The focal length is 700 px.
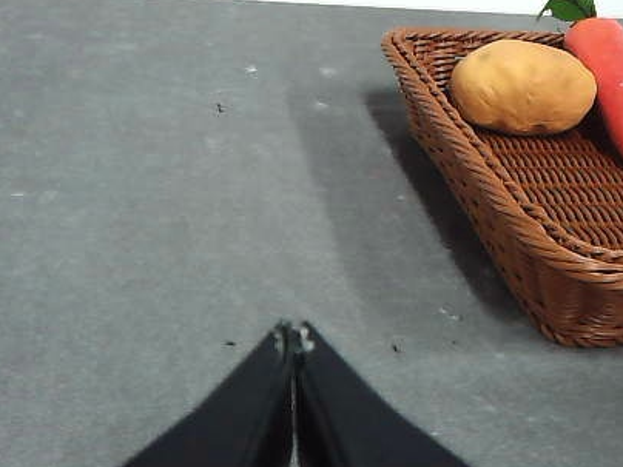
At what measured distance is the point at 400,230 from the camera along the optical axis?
386 millimetres

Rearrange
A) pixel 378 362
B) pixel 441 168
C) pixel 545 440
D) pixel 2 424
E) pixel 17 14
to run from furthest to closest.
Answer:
1. pixel 17 14
2. pixel 441 168
3. pixel 378 362
4. pixel 545 440
5. pixel 2 424

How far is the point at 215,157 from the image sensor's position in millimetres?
433

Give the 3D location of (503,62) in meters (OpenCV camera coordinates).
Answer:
(0.124, -0.111, 0.453)

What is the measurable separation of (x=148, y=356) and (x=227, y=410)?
20.2cm

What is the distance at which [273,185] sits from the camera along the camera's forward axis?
41.2 centimetres

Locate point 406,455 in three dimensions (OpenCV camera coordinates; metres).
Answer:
(0.011, 0.026, 0.085)

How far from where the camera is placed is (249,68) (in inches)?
22.14

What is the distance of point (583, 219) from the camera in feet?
1.30

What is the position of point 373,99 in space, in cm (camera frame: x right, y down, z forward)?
(4.8, -10.3, 53.6)

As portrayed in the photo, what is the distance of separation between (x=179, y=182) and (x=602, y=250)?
0.23 metres

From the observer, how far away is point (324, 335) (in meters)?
0.31

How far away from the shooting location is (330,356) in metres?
0.11

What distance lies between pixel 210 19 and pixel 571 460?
0.53 m

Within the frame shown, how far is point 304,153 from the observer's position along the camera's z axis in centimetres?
45.0

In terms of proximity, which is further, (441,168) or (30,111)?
(30,111)

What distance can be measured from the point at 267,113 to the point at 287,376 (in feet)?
1.31

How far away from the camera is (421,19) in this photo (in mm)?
737

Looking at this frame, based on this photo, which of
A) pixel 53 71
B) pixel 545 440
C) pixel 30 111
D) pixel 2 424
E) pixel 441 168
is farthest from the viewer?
pixel 53 71

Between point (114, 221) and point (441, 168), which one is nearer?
point (114, 221)

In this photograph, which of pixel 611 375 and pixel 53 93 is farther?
pixel 53 93

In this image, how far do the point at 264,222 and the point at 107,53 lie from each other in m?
0.27

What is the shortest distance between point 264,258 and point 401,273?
0.07 metres
